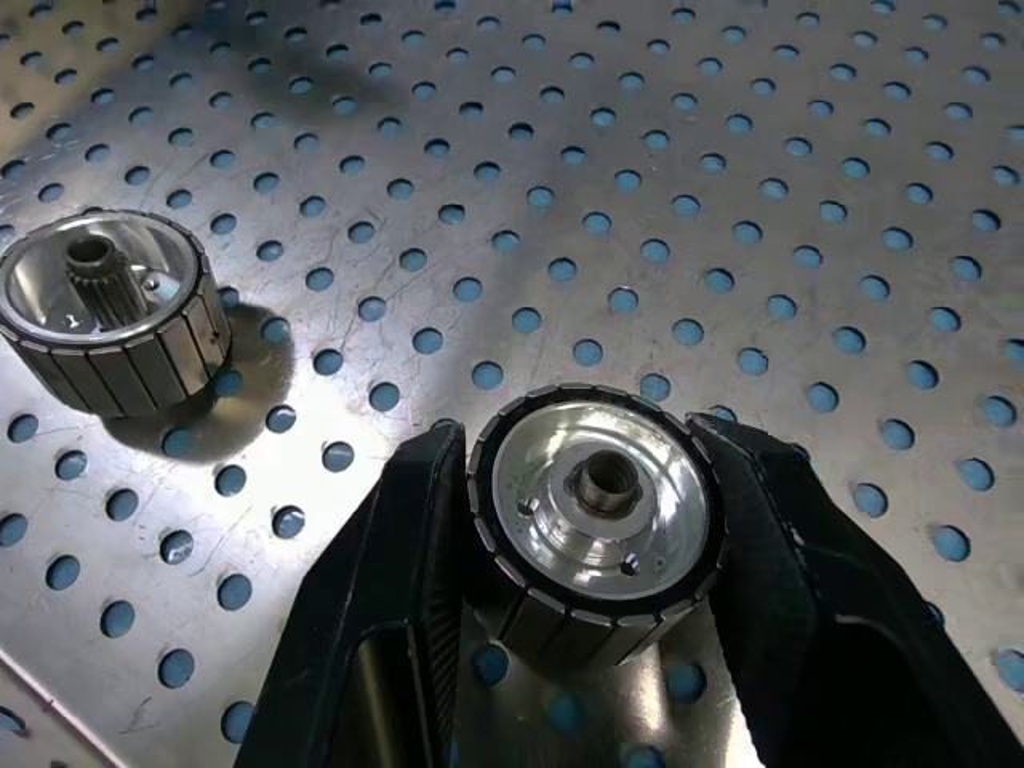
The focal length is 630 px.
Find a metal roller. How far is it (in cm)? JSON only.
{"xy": [599, 536], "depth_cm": 8.3}
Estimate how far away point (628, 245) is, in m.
0.143
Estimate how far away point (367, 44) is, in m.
0.175
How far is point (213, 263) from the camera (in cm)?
14.6
